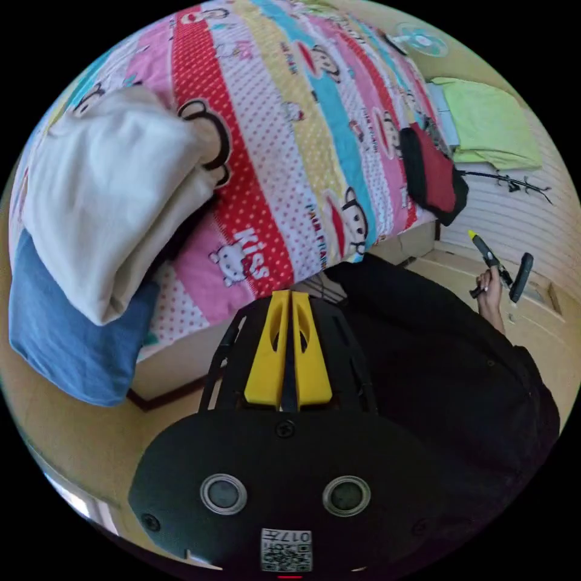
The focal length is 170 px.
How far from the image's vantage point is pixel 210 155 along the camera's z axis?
21.5 centimetres

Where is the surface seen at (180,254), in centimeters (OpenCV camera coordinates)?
(-19.3, -7.1, 24.6)

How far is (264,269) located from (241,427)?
0.306 m

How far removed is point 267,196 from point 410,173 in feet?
1.872

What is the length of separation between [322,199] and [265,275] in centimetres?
21.4

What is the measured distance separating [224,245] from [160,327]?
19.3 centimetres

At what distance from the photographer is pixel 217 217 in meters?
0.264

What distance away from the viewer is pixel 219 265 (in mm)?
288

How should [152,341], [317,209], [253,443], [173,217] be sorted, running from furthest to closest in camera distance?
[317,209]
[152,341]
[173,217]
[253,443]

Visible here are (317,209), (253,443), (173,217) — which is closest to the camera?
(253,443)

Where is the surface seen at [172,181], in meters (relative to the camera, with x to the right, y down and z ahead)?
(-0.112, -0.105, 0.110)

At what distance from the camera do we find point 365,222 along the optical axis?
0.425 metres

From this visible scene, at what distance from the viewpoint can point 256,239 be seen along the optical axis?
1.006 feet

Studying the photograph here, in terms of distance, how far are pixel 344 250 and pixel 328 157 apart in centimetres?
23.8

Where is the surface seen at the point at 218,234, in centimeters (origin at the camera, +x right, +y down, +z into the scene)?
(-13.3, -10.9, 27.3)

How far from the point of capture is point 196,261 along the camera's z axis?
0.870ft

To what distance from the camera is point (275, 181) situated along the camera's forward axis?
28.4 centimetres

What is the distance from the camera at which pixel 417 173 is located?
0.429 meters

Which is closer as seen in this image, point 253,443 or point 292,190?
point 253,443

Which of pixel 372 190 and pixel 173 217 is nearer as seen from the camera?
pixel 173 217

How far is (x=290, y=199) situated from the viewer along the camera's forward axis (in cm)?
31.1

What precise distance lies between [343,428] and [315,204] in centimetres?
38.4

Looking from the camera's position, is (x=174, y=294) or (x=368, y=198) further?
(x=368, y=198)
